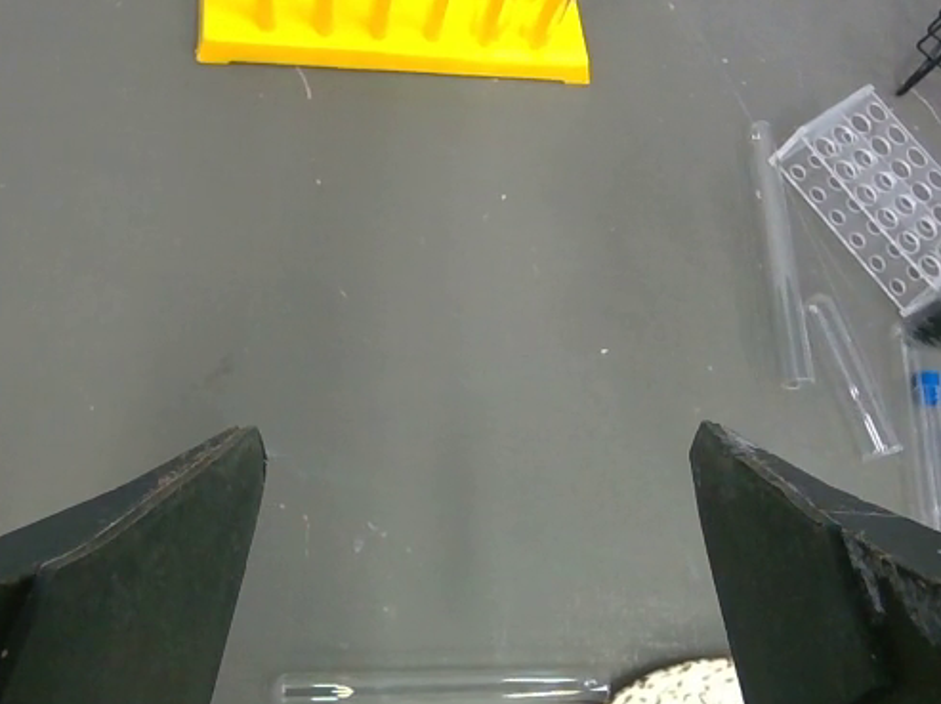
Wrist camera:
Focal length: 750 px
To push the yellow rack at (321, 8) off the nearer of the photo's left and right edges, which side of it do I poke, left or right?
Answer:
Right.
If a scanner moves across this frame left to right, which of the test tube at (772, 199) or the long thin tube at (453, 685) gets scanned earlier?
Answer:
The long thin tube.
To turn away from the test tube at (772, 199), should the wrist camera pan left or right?
Answer:
Left.
